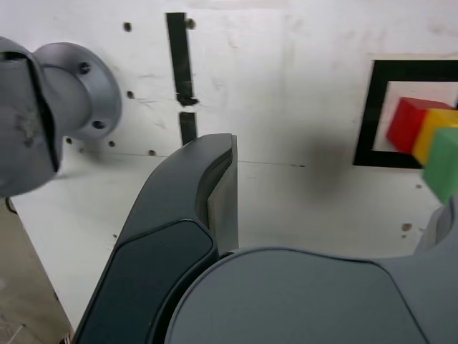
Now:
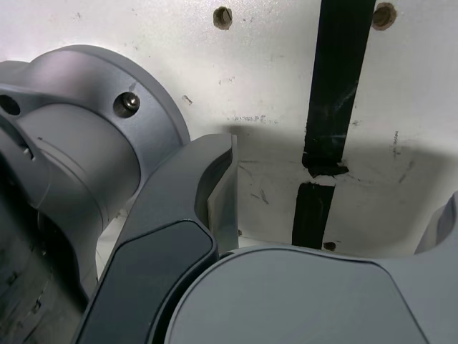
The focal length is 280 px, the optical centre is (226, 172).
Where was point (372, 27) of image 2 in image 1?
[187, 28]
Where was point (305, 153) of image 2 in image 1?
[177, 93]
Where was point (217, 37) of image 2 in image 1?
[126, 36]
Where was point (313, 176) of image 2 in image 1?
[183, 107]
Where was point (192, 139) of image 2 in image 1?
[120, 90]
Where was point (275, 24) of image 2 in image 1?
[149, 28]
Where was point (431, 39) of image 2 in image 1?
[210, 32]
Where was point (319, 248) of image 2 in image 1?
hidden
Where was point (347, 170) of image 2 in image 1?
[197, 101]
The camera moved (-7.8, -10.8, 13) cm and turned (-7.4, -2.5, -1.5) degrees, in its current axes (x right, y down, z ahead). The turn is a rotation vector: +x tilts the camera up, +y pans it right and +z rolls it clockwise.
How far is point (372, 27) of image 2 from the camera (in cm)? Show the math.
Same point in image 1: (187, 28)
Lens distortion: small
Without the rotation = (187, 28) rotated by (7.4, 2.5, 1.5) degrees = (201, -21)
Shift in x = 201 − 372 = -171 px
Pixels from centre = 201 − 226 = -25 px
Depth = (focal length × move right − pixels from centre × move ahead) ÷ shift = (280 × (-7.8) − (-25) × 13) ÷ (-171) = (-2184 − (-325)) ÷ (-171) = -1859 ÷ (-171) = 10.9 cm
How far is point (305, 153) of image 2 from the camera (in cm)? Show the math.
Same point in image 1: (177, 93)
Lens distortion: small
Without the rotation = (177, 93) rotated by (7.4, 2.5, 1.5) degrees = (190, 52)
Shift in x = 190 − 305 = -115 px
Pixels from centre = 190 − 226 = -36 px
Depth = (focal length × move right − pixels from centre × move ahead) ÷ shift = (280 × (-7.8) − (-36) × 13) ÷ (-115) = (-2184 − (-468)) ÷ (-115) = -1716 ÷ (-115) = 14.9 cm
